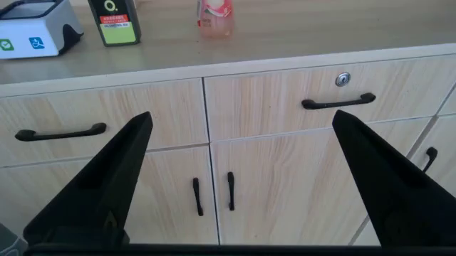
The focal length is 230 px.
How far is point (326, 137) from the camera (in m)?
0.464
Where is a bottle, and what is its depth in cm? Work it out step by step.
Position in the image: (216, 18)
Endpoints: (198, 19), (233, 19)
Size in the image = 233 - 198 = 35 px
Real size: about 5.9 cm
Depth = focal length * real size / size in the image = 230 * 5.9 / 35 = 38.8 cm
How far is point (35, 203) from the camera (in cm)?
47.5
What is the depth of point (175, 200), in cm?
53.2
